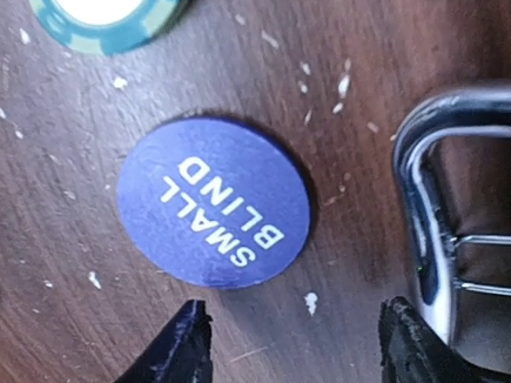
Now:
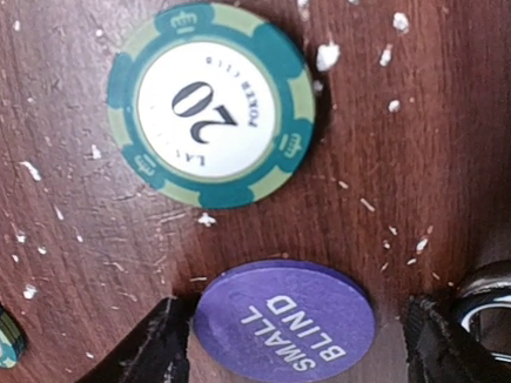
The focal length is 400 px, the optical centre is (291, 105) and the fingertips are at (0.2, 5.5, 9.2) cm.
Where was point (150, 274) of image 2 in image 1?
[81, 160]
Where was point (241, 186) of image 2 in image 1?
[135, 24]
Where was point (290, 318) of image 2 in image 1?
[208, 189]
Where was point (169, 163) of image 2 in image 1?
[73, 16]
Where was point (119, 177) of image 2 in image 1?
[45, 57]
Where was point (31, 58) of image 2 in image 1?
out of view
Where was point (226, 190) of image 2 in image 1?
[123, 32]
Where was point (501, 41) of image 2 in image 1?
out of view
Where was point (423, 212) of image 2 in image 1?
[333, 42]
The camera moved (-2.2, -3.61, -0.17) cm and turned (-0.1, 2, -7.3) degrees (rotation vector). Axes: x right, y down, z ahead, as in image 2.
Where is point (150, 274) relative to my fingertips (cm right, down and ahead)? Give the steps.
Same point in image 1: (81, 160)
Lens distortion: too large to triangulate
Estimated depth: about 9.1 cm
Right of the camera: about -3.6 cm
Down from the camera: about 4.3 cm
From the fingertips = (right, down, depth) - fingertips = (-3.6, 4.3, 9.1) - (0.2, 5.5, 9.2) = (-3.8, -1.2, -0.1) cm
Between the fingers? maybe
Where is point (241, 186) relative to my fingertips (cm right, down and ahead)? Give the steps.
Same point in image 1: (135, 24)
Lens distortion: large, but it mostly cancels out here
With the camera's turn undone = (135, 24) rotated by (0.1, -2, 7.3) degrees = (131, 2)
Shift in y = 2 - 186 = -184 px
Pixels from centre = 2 - 105 = -103 px
Depth = (focal length * move down - pixels from centre * move ahead) / shift = (400 * (-3.61) - (-103) * (-0.17)) / (-184) = (-1444 - 17.51) / (-184) = -1461.51 / (-184) = 7.9 cm
Right of the camera = (x - centre x) * depth / focal length = (241 - 291) * 7.9 / 400 = -1.0 cm
Down from the camera = (y - centre y) * depth / focal length = (186 - 105) * 7.9 / 400 = 1.6 cm
From the fingertips = (right, down, depth) - fingertips = (-1.0, 1.6, 7.9) - (0.2, 5.5, 9.2) = (-1.2, -3.9, -1.3) cm
Between the fingers? no
